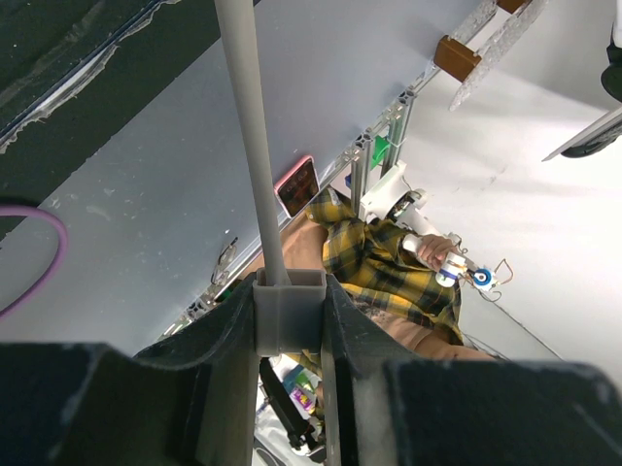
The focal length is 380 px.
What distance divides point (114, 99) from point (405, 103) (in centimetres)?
56.0

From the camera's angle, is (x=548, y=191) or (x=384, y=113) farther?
(x=548, y=191)

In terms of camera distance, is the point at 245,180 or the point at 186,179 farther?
the point at 245,180

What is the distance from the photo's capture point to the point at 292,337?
0.127m

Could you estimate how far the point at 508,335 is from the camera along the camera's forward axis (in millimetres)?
2192

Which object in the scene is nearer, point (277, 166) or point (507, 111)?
point (277, 166)

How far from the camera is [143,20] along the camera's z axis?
23.8 cm

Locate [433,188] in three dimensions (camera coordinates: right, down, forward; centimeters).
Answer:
(56.3, -21.2, 172.3)

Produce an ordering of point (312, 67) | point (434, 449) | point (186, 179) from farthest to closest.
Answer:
point (312, 67) > point (186, 179) > point (434, 449)

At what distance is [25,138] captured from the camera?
9.18 inches

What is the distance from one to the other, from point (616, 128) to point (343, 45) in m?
0.507

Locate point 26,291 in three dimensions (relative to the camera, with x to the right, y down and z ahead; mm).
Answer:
(-245, 49, 326)

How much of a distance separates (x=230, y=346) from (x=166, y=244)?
39.2 cm

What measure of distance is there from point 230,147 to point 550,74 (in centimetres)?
82.8

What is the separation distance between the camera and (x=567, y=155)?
0.779 metres

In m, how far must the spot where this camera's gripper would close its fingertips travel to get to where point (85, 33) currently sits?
0.197

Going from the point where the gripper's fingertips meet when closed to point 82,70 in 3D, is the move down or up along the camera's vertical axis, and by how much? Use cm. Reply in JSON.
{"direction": "up", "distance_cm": 11.9}

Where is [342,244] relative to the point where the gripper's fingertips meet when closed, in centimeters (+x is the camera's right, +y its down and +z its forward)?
(10.1, 0.7, 95.3)

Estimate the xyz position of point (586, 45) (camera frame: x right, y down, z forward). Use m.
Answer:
(0.554, -0.382, 0.754)

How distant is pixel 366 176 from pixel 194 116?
0.552 m

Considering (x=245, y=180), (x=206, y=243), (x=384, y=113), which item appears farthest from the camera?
(x=384, y=113)

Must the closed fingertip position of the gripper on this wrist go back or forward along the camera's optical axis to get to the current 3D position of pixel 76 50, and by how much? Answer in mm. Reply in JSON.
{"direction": "forward", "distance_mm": 73}

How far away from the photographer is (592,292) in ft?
4.835

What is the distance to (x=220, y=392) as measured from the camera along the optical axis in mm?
74

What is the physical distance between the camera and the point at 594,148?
73.7 cm

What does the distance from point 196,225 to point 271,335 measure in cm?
36.6

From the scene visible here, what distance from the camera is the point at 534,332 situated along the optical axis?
7.413ft
